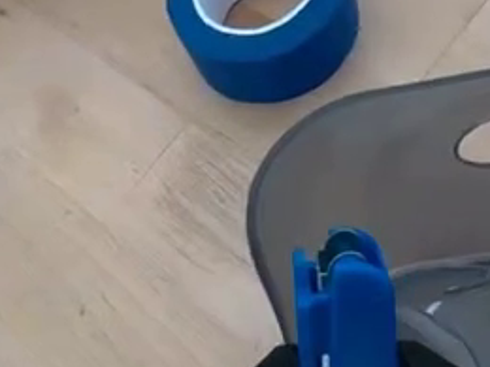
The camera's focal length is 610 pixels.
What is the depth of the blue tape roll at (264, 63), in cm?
19.4
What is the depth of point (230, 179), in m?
0.200
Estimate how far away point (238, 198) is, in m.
0.197
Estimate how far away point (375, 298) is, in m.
0.090
